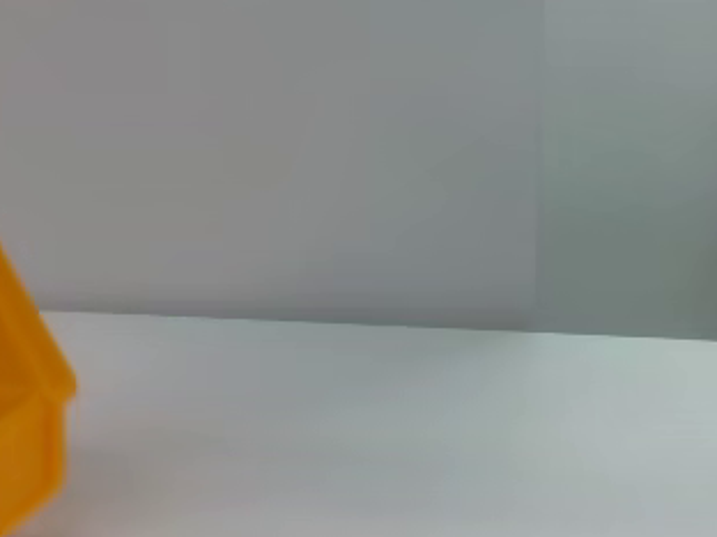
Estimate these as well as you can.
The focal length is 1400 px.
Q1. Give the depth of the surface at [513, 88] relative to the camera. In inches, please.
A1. 29.8 inches.

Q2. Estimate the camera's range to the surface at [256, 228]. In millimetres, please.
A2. 791 millimetres.

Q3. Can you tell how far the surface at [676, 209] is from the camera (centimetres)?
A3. 240.8 centimetres.

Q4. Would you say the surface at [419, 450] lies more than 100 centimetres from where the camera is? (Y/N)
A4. N.

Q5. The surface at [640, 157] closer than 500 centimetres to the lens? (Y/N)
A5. Y.

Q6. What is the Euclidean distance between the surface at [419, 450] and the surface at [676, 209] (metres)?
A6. 1.903 metres.

